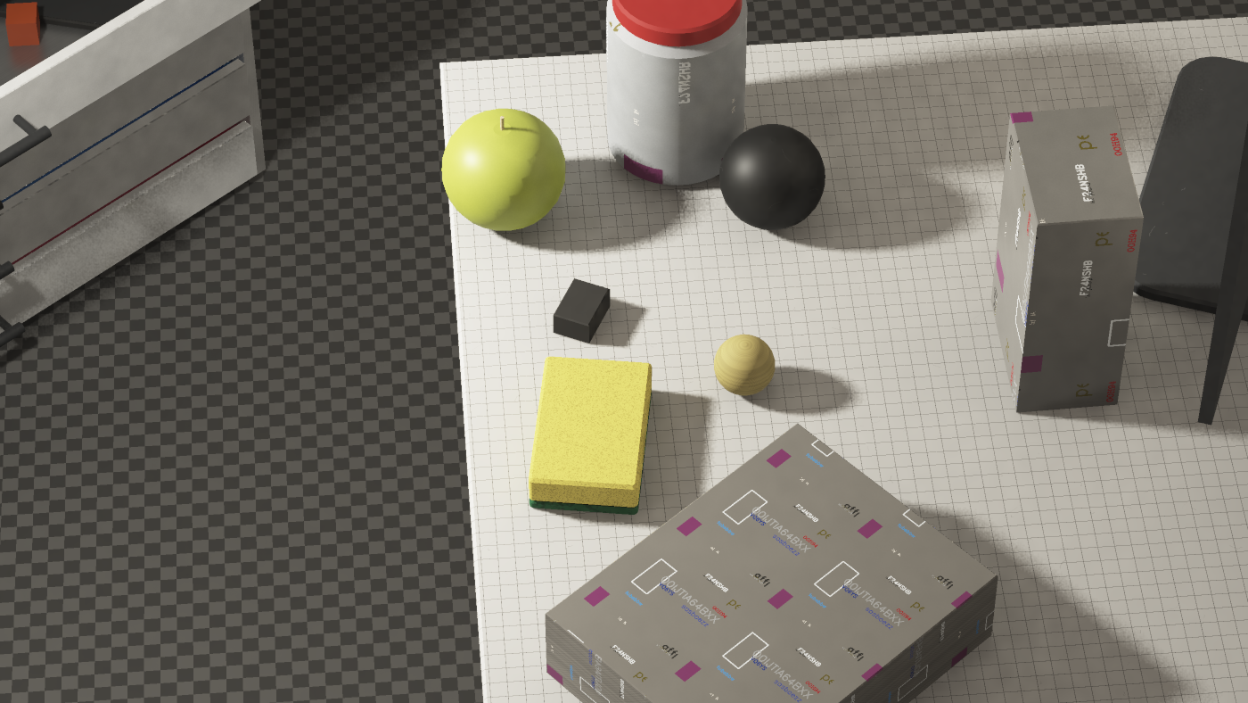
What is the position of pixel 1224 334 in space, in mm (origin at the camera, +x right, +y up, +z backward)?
(333, 9, -2150)

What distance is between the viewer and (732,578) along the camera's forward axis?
219.7 cm

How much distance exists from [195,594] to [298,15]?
0.743 m

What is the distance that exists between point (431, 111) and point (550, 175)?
4.666 ft

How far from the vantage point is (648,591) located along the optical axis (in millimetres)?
2192

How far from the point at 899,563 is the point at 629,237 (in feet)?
1.143

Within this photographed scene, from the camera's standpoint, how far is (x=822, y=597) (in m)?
2.188

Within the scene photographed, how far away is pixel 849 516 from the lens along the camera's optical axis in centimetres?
222.8

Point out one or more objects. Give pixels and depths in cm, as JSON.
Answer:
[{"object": "box", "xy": [1065, 258], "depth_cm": 225.3}, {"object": "block", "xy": [581, 310], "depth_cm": 238.7}]

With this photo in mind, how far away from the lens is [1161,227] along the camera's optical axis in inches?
96.18

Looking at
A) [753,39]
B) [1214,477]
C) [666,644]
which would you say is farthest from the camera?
[753,39]

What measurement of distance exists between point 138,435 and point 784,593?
1.460 metres

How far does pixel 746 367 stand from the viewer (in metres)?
2.336

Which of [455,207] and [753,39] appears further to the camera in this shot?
[753,39]

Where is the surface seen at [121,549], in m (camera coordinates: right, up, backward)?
(-0.448, -0.176, -3.460)

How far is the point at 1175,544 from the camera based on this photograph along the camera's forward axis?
2285 millimetres

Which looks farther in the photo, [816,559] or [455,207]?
[455,207]

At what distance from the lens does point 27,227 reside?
3547mm
